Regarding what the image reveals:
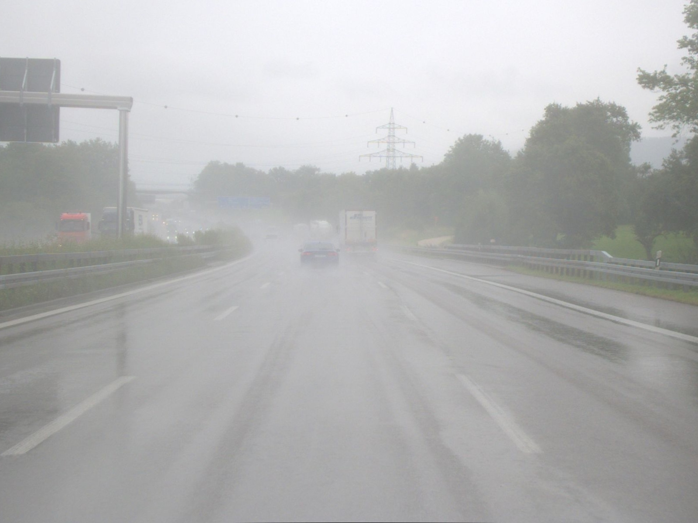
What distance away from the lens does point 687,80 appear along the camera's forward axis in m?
71.6

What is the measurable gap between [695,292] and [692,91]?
126 ft

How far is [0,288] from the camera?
31.0 meters

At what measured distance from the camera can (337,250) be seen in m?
66.9

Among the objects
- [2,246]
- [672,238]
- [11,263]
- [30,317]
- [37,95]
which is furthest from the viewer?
[37,95]

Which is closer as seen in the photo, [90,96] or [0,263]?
[0,263]

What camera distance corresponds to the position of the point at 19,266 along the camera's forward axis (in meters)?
34.7

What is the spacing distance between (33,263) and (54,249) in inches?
102

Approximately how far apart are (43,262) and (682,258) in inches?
705

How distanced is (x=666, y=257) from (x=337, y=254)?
26254mm

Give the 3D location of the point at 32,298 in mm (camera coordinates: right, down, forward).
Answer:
(-6893, 803, 32554)

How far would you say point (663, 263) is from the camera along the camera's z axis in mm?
42584

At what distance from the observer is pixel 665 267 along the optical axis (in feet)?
140

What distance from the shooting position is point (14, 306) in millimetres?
31299

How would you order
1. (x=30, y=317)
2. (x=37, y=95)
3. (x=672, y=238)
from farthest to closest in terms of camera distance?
(x=37, y=95)
(x=672, y=238)
(x=30, y=317)

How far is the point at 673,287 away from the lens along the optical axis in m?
42.2

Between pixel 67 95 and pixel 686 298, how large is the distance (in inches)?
1427

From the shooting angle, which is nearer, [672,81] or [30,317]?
[30,317]

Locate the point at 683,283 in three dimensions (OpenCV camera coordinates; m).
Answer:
(9.40, 0.60, 41.94)

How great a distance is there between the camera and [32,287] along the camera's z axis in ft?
110

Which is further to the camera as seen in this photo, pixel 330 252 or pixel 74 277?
pixel 330 252

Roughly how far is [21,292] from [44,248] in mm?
6726

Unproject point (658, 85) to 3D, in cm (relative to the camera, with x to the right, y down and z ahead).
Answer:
(1496, -844, 7212)
